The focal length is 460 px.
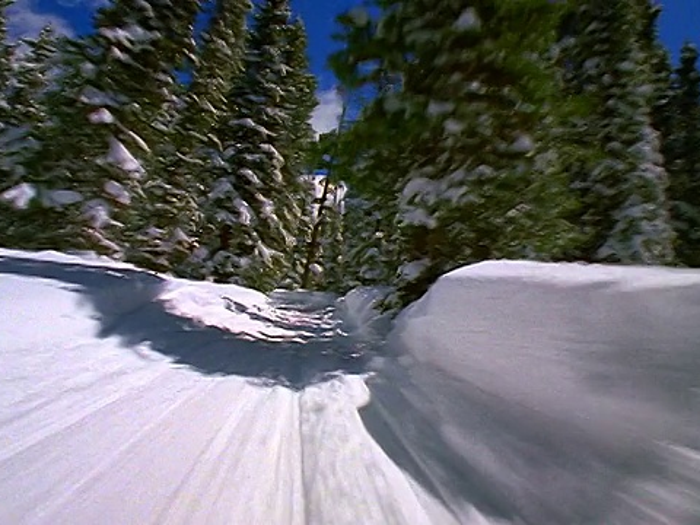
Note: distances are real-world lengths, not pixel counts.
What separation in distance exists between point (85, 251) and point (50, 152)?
292cm

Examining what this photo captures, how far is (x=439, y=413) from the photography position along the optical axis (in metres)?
3.20

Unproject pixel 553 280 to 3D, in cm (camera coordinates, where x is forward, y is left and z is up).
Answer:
(299, -129, -12)

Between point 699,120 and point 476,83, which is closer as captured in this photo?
point 476,83

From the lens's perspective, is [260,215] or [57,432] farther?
[260,215]

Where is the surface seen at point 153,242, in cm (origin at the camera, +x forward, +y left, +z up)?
(1727, 747, 75)

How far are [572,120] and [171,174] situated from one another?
50.4ft

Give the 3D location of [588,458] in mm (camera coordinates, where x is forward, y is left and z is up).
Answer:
(2119, -1070, -883)

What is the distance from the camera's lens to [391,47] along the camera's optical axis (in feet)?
25.3

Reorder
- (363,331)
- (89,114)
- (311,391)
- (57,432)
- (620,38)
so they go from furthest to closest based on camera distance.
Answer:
(620,38) > (89,114) > (363,331) > (311,391) > (57,432)

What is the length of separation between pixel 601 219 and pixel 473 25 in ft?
31.6

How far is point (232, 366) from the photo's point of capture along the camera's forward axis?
4.59 m

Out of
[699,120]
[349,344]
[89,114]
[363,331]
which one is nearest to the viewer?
[349,344]

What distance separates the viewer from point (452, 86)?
287 inches

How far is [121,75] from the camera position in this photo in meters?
12.9

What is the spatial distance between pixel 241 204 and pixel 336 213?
16760 millimetres

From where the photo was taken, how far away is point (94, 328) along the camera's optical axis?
4.49 meters

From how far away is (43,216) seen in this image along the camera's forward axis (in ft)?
39.8

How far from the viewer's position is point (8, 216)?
480 inches

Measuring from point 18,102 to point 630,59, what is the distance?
24.1 metres

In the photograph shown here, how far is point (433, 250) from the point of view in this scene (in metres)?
7.31

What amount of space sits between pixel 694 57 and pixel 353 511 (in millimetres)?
27766

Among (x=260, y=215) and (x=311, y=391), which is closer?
(x=311, y=391)
